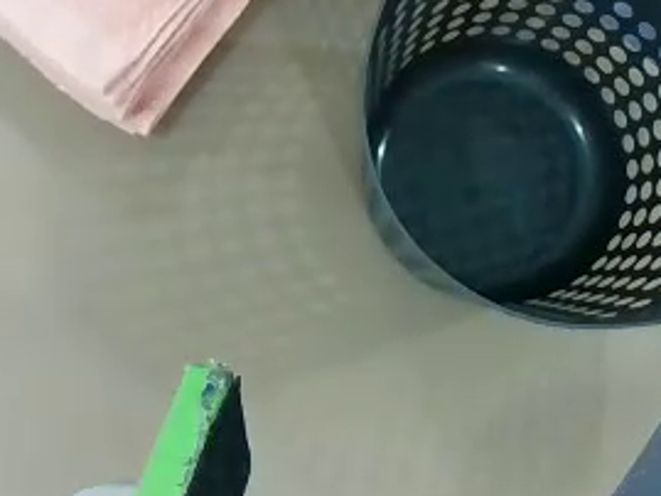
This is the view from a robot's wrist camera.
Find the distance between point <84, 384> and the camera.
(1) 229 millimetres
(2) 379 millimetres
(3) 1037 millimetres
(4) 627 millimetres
(4) 627 millimetres
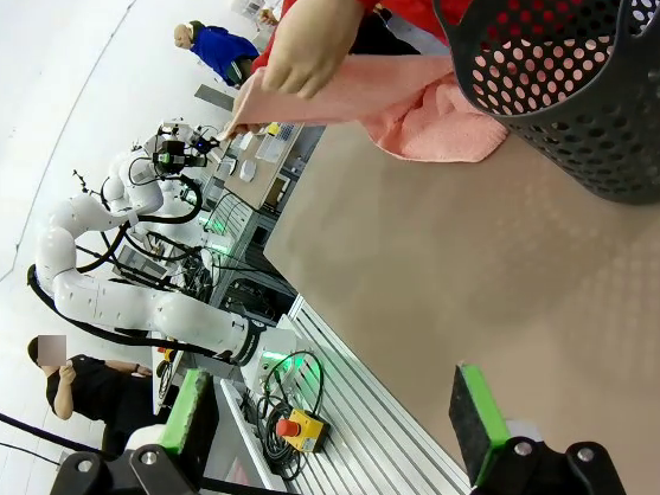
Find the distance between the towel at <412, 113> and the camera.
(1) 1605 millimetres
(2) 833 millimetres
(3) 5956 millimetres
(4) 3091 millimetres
(2) 833 millimetres
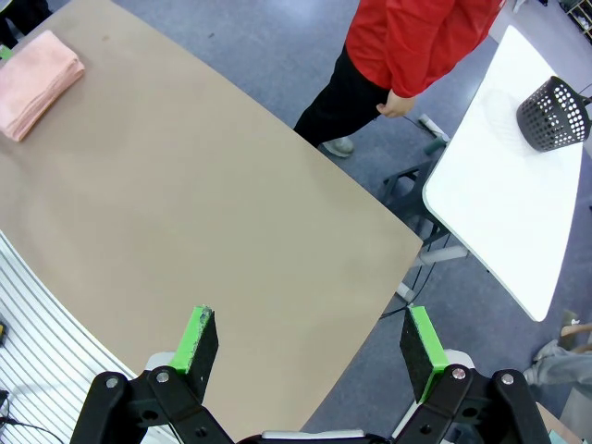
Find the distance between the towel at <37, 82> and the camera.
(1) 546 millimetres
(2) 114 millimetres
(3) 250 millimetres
(1) 546 millimetres
